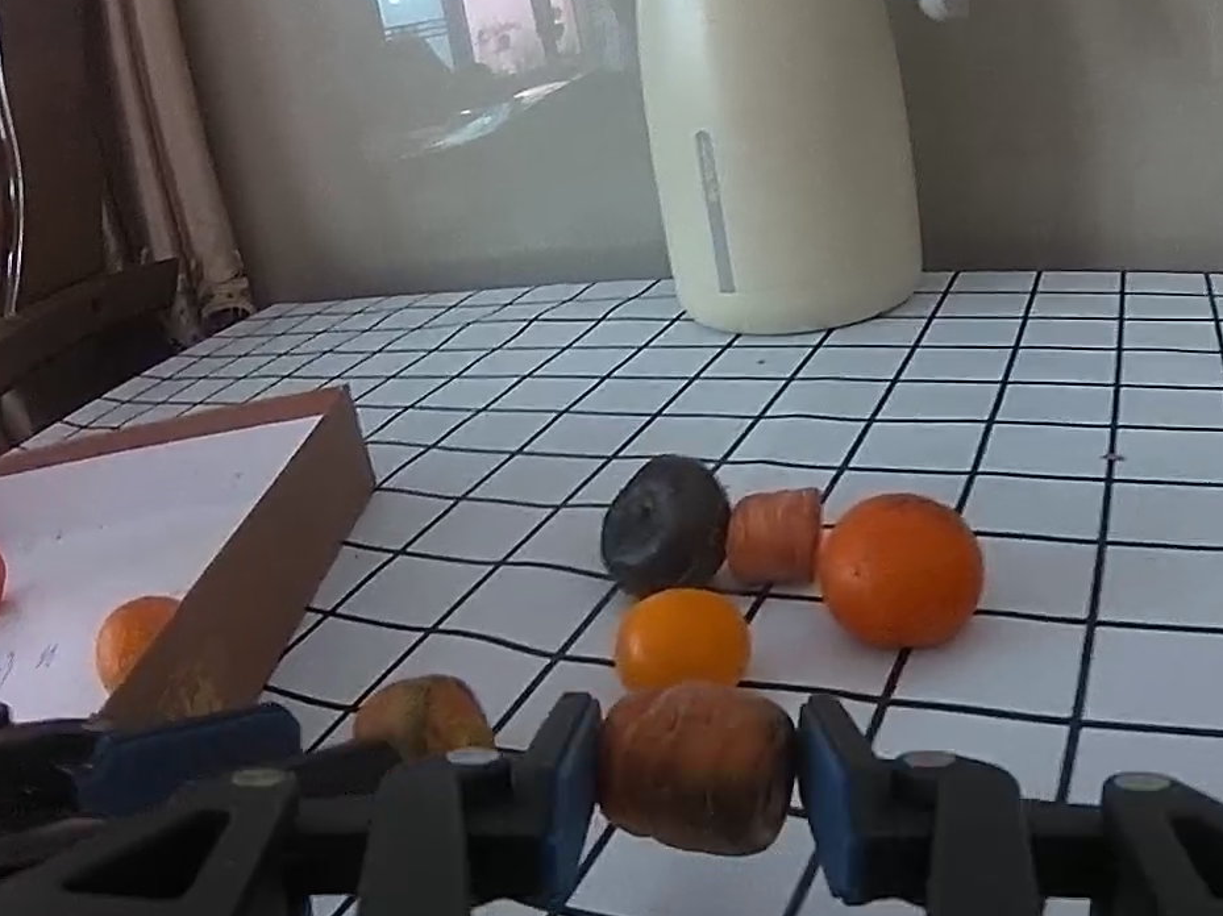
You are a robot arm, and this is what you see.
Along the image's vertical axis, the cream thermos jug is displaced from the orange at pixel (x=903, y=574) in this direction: up.
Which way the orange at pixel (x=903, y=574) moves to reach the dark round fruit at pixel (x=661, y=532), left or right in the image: left.
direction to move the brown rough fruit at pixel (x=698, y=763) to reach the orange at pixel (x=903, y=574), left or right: right
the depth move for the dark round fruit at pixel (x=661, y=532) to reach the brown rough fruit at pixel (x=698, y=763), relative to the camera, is closer
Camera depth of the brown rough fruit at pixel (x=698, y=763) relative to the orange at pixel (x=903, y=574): closer.
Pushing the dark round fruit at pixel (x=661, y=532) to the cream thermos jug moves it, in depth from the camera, farther
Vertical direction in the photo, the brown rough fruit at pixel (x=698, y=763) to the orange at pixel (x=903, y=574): up.
